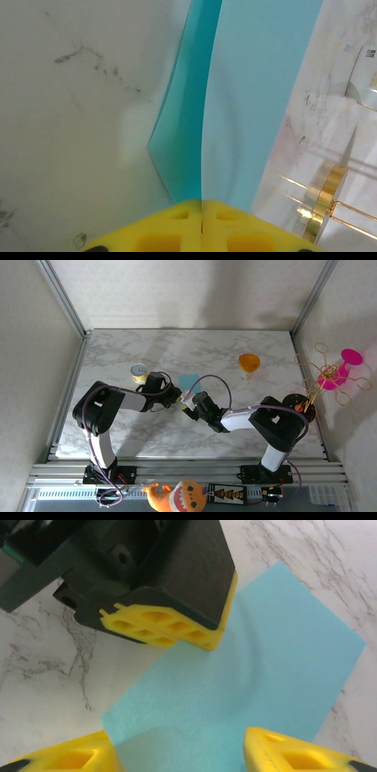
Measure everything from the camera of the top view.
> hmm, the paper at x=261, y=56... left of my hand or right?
To bring the tool in line with the paper at x=261, y=56, nudge it right.
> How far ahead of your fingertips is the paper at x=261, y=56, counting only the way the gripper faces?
Depth-wise, along the approach, the paper at x=261, y=56 lies in front of the fingers by 5.5 centimetres.
